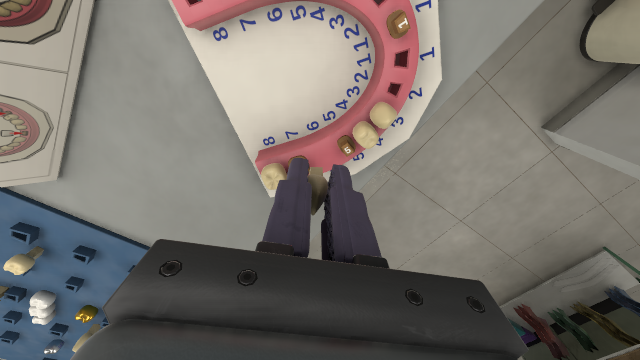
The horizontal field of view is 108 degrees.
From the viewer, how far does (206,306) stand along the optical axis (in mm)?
50

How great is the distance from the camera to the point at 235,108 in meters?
0.24

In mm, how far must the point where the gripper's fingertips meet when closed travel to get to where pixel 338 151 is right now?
88

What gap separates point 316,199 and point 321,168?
0.130ft

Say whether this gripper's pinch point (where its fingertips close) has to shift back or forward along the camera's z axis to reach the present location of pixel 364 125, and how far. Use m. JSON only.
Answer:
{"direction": "forward", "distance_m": 0.051}

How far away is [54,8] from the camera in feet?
0.60

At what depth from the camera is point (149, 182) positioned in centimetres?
29.2

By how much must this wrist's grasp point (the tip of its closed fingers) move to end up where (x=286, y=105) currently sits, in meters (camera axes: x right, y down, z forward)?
(-0.031, -0.074, 0.081)

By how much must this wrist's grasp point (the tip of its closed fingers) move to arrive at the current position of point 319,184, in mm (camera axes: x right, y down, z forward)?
(2, 2, -12)

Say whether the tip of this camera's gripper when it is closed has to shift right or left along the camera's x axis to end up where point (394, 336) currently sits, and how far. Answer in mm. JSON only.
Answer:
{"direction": "right", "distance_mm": 19}

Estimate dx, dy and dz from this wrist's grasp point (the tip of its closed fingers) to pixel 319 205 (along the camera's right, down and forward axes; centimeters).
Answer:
(0.2, 1.5, -1.3)

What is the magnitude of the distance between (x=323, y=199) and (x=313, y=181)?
1.3cm

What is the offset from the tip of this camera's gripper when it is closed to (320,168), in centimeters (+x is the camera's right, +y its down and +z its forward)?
(0.2, -0.8, 1.6)

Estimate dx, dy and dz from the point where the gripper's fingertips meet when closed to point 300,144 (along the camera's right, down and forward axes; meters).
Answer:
(-0.018, -0.036, 0.086)

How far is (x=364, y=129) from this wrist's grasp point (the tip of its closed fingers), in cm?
7.6

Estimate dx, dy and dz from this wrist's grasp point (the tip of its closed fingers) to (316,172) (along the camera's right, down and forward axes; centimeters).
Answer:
(0.0, -0.5, 1.0)

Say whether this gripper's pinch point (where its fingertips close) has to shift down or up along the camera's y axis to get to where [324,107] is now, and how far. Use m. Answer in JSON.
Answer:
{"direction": "up", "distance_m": 0.072}

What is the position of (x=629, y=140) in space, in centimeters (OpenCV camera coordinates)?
(116.4, -14.9, 89.1)

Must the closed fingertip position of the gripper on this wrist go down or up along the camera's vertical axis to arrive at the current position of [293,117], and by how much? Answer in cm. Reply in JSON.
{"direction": "up", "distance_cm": 6.4}
